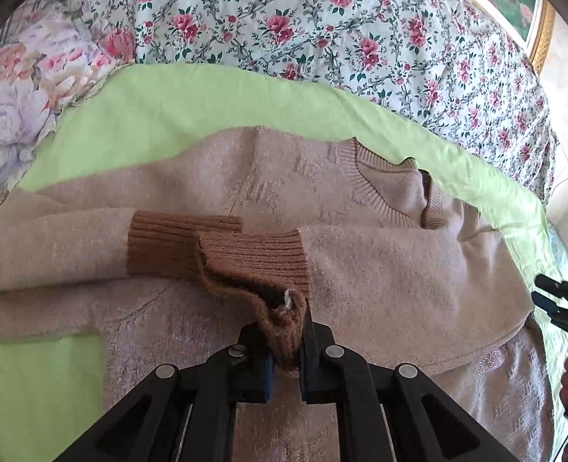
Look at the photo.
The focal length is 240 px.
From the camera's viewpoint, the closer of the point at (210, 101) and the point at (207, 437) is the point at (207, 437).
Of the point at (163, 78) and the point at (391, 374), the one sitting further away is the point at (163, 78).
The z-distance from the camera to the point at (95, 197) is 157 millimetres.
